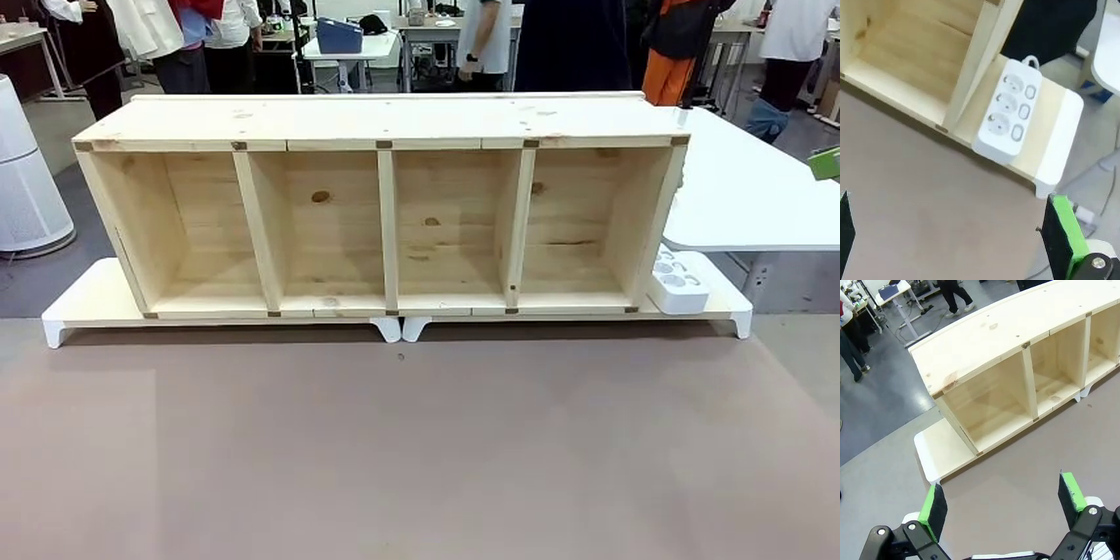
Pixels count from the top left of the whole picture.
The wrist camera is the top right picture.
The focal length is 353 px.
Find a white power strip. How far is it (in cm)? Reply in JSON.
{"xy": [1011, 106], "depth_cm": 54.7}
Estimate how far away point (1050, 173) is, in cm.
54.0
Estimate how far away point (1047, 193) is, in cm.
55.6
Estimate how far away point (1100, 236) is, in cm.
149.0
